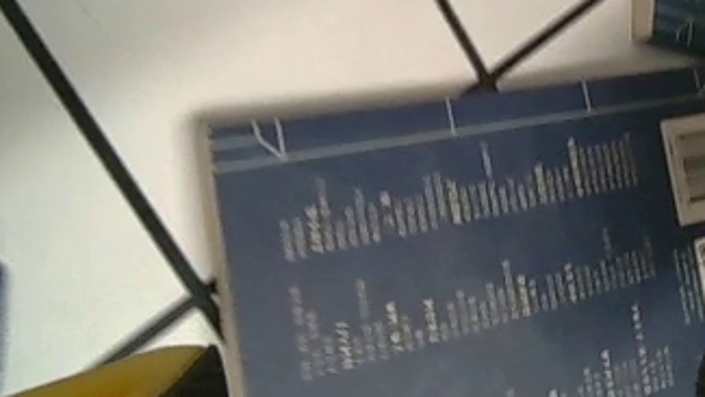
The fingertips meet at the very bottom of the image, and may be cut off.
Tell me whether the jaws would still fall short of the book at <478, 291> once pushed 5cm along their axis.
yep

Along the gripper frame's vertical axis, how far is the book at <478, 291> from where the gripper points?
down 8.1cm

